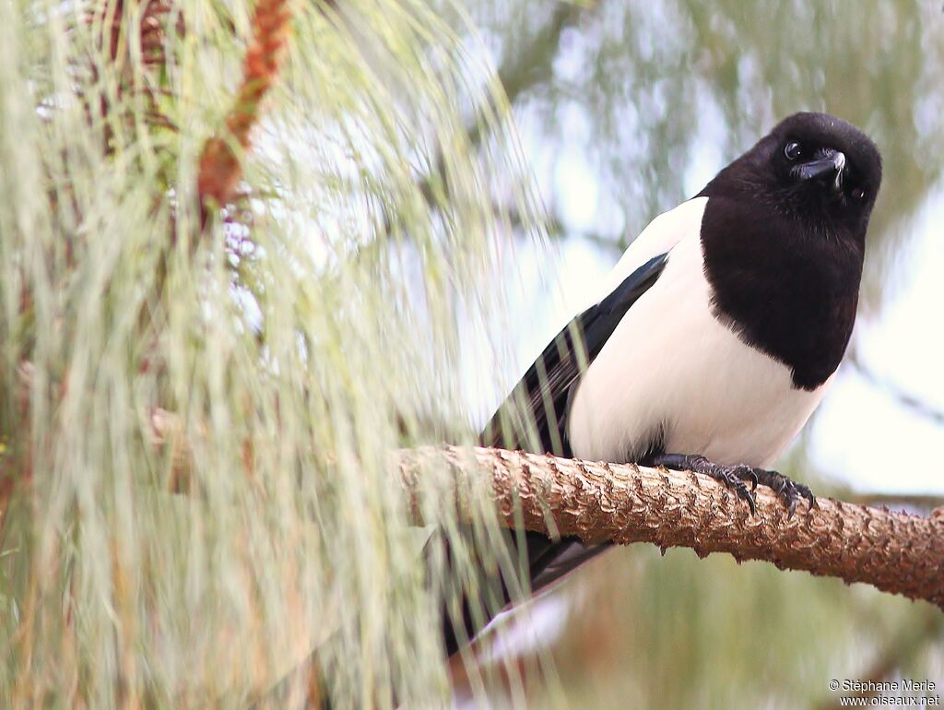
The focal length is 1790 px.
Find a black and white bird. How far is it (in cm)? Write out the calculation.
Pixel: (704, 332)
Edge pixels: (447, 649), (870, 144)
Size in pixels = sqrt((870 - 447)**2 + (649 - 144)**2) = 659 px
Real size ~ 27.0 cm
Distance from the camera = focal length * real size / size in pixels = 1790 * 27.0 / 659 = 73.3 cm
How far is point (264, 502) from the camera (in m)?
0.440
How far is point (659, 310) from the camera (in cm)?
73.3
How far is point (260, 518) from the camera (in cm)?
43.8
